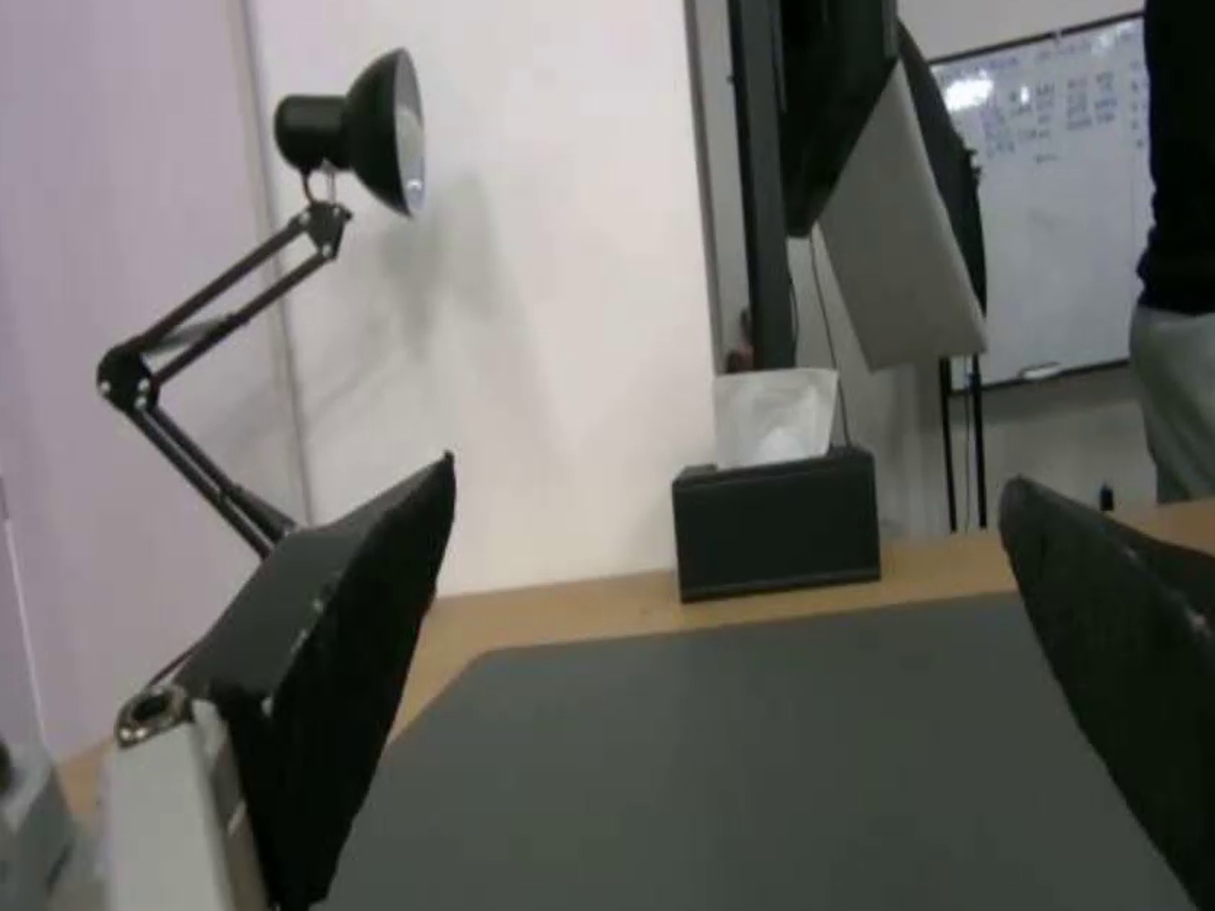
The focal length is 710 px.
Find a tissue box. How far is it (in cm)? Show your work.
Position in the image: (786, 526)
Endpoints: (676, 535), (876, 512)
Size in the image = √((876 − 676)² + (535 − 512)²) = 201 px
Actual size ≈ 19.7 cm
Distance = focal length × actual size ÷ size in the image = 710 × 19.7 ÷ 201 = 69.6 cm
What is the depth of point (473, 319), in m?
0.884
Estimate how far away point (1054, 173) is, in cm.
258.2
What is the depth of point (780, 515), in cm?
70.2
